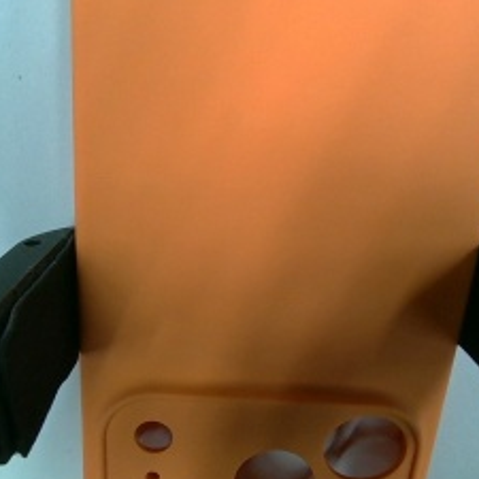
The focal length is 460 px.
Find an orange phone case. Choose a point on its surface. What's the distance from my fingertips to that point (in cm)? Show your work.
Where the fingertips would meet: pixel (281, 261), depth ~ 11.2 cm
Orange phone case: pixel (292, 120), depth ~ 7.4 cm
Ahead = object depth - fingertip depth = 7.4 - 11.2 = -3.8 cm
Right of the fingertips ~ -0.1 cm
Down from the fingertips ~ -2.3 cm
Straight-line distance = sqrt(ahead**2 + right**2 + down**2) = sqrt((-3.8)**2 + (-0.1)**2 + (-2.3)**2) = 4.4 cm
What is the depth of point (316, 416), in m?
0.09
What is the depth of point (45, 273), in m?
0.08
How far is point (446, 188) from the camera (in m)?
0.08
